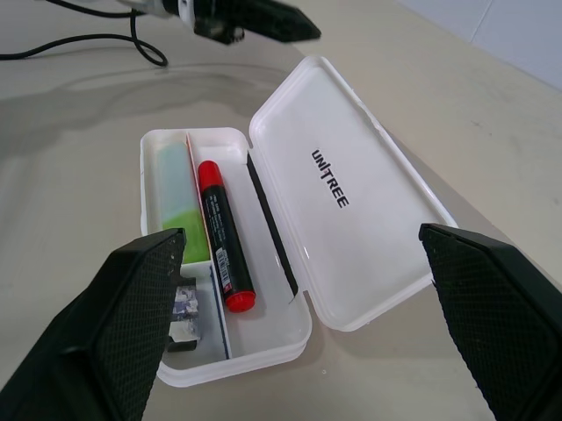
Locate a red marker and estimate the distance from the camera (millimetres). (225, 238), 234 mm
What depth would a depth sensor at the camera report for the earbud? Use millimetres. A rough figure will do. I can't answer that: there isn't an earbud in the photo.
